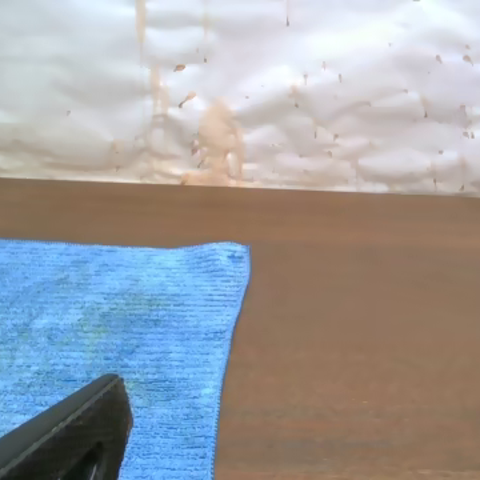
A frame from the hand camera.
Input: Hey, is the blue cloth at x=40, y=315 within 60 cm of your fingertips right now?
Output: yes
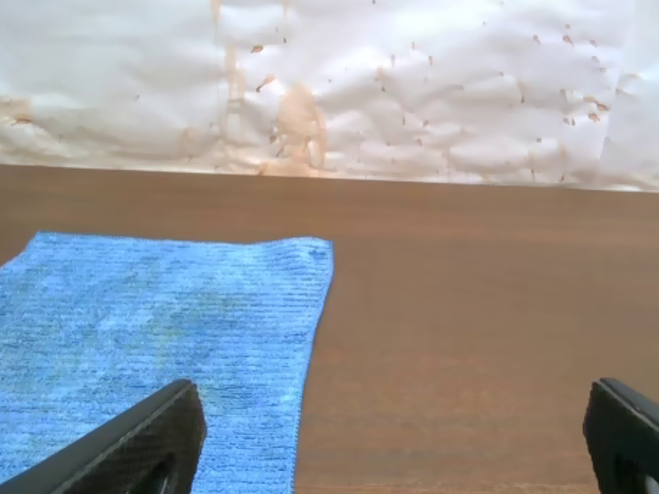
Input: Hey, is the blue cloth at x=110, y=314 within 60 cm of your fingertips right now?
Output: yes
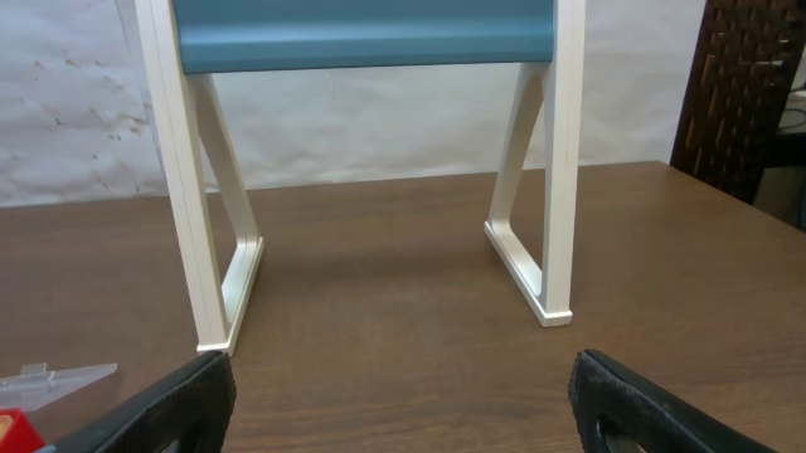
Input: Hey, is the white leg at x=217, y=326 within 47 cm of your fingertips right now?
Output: yes
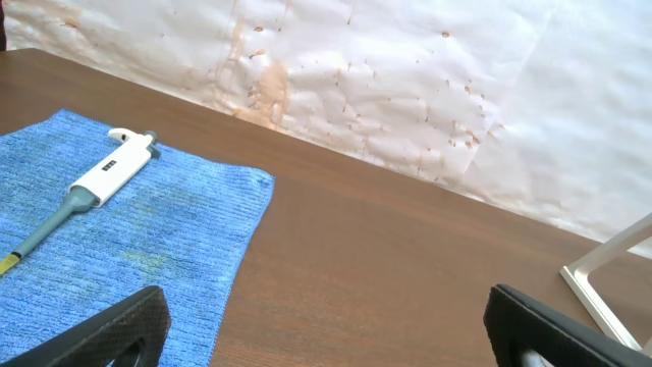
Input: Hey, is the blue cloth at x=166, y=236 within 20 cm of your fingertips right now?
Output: no
